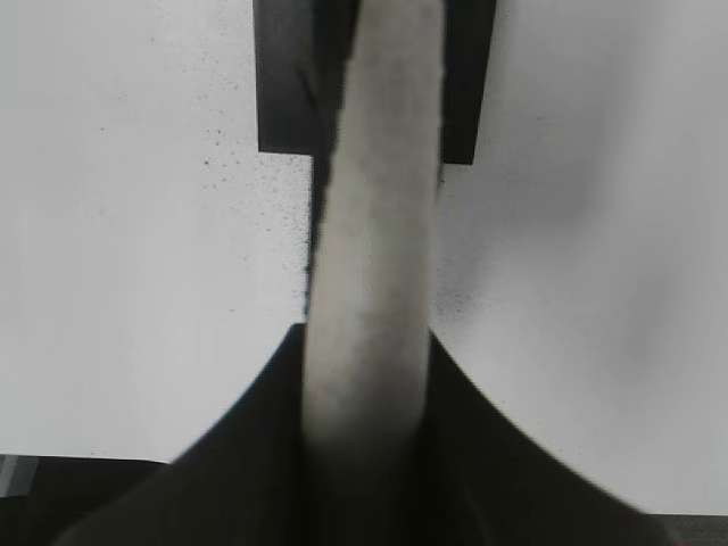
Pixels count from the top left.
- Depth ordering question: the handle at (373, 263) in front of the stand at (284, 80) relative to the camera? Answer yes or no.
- yes
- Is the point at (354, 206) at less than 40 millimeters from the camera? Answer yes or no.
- no
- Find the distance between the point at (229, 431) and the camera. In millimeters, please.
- 79 millimeters
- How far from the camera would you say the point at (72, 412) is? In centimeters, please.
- 26.1 centimeters
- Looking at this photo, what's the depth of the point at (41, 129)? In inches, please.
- 7.9 inches
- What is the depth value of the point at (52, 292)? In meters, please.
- 0.232 meters
